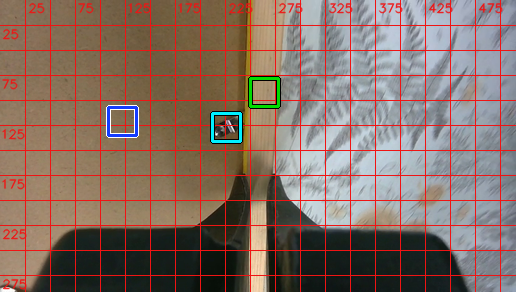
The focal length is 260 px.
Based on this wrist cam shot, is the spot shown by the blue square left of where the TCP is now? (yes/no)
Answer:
Yes.
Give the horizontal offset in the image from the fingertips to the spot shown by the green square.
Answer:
From here, 0.3 cm right.
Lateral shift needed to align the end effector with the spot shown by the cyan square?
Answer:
Looks like 1.7 cm left.
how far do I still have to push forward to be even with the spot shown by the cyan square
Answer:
Approximately 1.6 cm.
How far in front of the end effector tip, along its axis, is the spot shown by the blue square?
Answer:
1.0 cm from the fingertips.
